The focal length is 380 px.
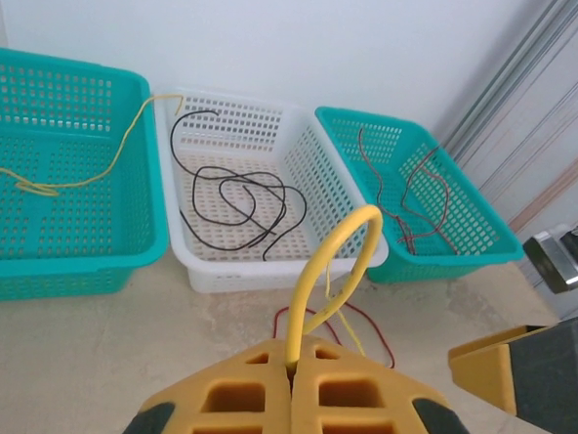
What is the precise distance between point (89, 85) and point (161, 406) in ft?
1.919

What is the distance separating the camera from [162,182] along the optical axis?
0.422m

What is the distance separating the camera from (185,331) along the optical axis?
1.391 feet

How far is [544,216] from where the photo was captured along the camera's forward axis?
0.765 metres

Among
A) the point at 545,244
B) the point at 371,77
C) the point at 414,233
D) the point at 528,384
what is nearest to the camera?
the point at 528,384

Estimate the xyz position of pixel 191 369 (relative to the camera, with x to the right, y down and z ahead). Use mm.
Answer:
(-102, 161, 398)

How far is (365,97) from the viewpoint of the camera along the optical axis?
2.757ft

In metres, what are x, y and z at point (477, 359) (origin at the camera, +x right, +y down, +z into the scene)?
(0.107, 0.080, 0.214)

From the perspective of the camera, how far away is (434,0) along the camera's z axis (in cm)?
71.3

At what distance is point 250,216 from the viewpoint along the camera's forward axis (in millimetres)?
566

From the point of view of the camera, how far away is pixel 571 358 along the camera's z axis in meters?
0.188

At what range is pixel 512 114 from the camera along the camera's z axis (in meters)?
0.821

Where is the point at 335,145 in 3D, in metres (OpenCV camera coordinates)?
(0.074, -0.115, 0.609)

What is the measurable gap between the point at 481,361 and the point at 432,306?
15.60 inches

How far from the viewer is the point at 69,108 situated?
0.546 meters

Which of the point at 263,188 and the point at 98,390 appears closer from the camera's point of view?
the point at 98,390

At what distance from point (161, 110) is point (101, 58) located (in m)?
0.209

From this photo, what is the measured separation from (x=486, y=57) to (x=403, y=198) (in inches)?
16.04

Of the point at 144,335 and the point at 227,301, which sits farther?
the point at 227,301

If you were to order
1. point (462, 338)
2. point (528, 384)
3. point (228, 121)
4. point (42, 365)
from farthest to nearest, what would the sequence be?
point (228, 121)
point (462, 338)
point (42, 365)
point (528, 384)

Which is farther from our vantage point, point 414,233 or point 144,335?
point 414,233

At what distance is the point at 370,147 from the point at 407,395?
2.440 feet

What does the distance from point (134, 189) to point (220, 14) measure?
0.343m
